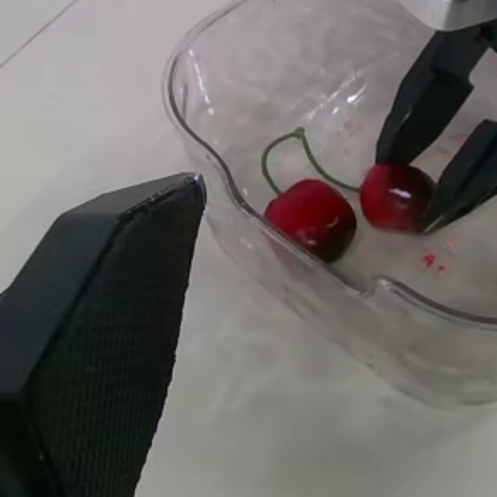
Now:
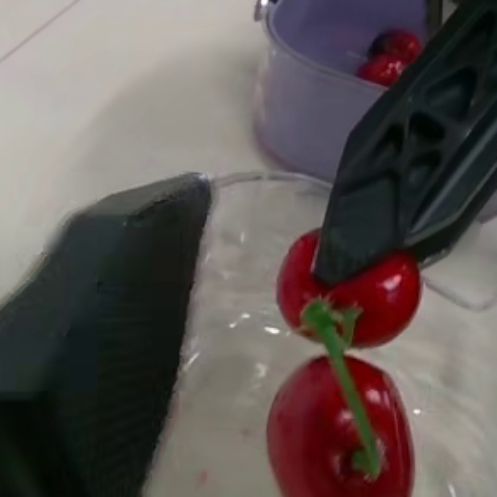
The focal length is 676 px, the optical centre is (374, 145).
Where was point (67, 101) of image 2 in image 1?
out of view
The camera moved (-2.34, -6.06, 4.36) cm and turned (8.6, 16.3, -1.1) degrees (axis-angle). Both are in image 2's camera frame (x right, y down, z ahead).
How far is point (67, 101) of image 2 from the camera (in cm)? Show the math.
In image 1: out of view, so can't triangulate
Estimated depth ≈ 34.0 cm
